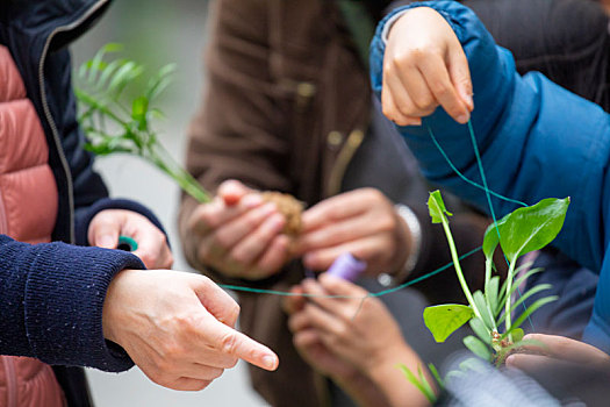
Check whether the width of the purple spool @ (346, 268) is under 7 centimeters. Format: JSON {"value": true}
